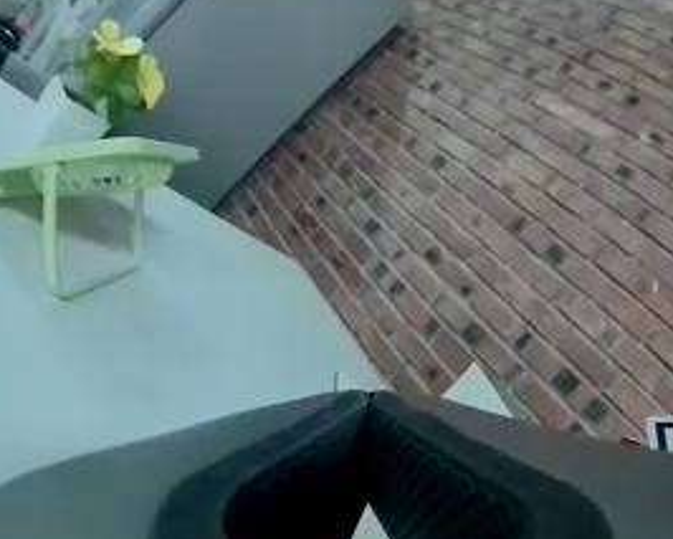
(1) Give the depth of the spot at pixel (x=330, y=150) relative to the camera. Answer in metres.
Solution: Maybe 1.12 m.
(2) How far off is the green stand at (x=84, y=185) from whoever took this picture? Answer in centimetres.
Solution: The camera is 28 cm from the green stand at (x=84, y=185).
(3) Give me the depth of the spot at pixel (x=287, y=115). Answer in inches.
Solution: Depth: 43 in.
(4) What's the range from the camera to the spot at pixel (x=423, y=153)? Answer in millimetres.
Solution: I'd say 959 mm.
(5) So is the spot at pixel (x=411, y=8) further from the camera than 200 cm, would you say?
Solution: no
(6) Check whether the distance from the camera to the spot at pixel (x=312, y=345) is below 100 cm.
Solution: yes
